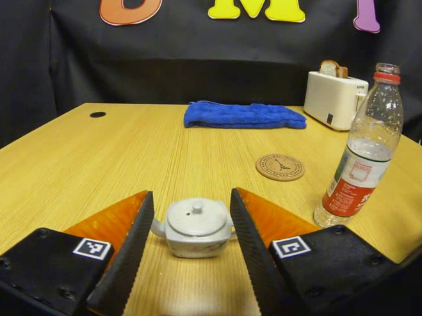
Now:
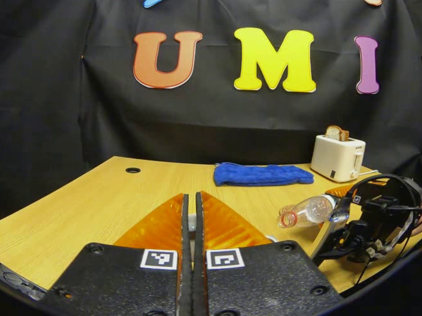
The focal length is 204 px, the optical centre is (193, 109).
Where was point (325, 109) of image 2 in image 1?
[318, 42]
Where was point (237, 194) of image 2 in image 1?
[207, 138]
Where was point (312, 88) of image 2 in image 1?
[301, 18]
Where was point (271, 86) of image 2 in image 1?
[252, 14]
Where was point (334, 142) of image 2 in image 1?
[330, 79]
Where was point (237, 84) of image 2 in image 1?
[211, 13]
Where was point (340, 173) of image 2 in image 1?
[339, 118]
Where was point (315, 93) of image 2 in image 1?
[304, 24]
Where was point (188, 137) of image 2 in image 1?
[159, 76]
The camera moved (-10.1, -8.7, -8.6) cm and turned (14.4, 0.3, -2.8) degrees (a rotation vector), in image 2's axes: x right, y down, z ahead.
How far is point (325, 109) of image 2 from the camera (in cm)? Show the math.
Same point in image 1: (318, 42)
Lens distortion: too large to triangulate
Depth ≈ 70.8 cm
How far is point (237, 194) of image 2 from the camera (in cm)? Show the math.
Same point in image 1: (207, 138)
Lens distortion: too large to triangulate
Depth ≈ 51.4 cm
